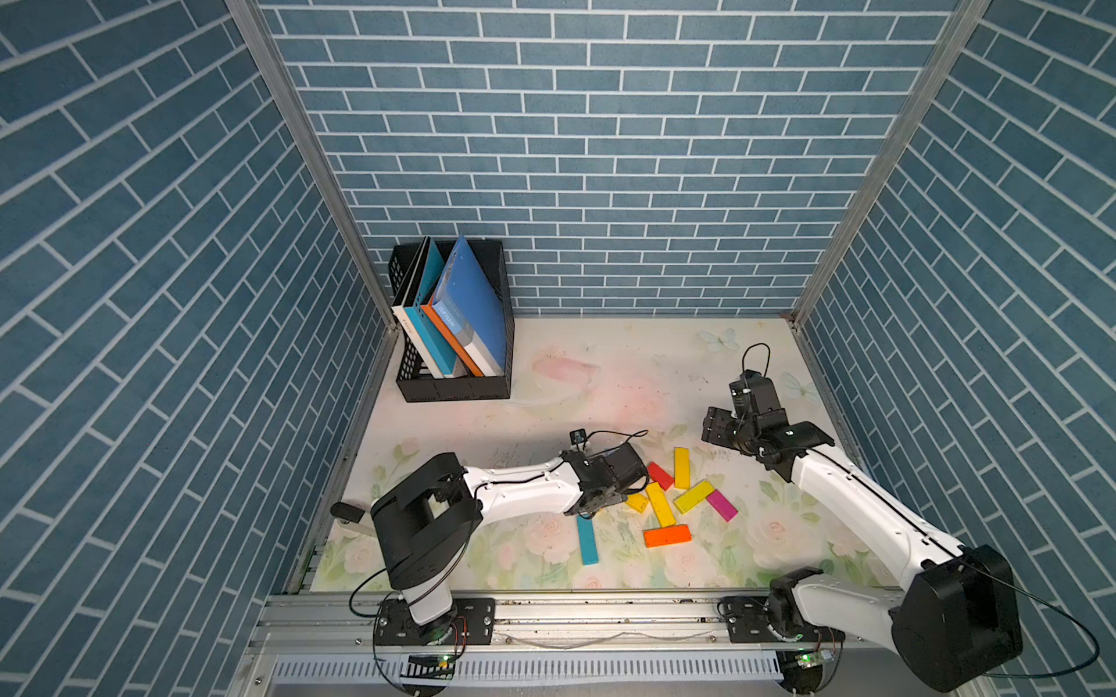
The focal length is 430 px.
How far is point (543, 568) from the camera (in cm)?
81.5
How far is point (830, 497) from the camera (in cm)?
52.9
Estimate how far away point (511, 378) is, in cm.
109.5
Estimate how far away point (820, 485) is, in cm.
54.2
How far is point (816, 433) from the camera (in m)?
0.599
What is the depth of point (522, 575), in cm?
80.8
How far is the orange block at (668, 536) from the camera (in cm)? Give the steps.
Endpoints: (644, 539), (691, 532)
Real span ≈ 9.5 cm
Apparent span = √((691 − 644)² + (539 − 532)²) = 48 px
Depth = focal length × real span / apparent span = 430 × 9.5 / 48 = 85.1 cm
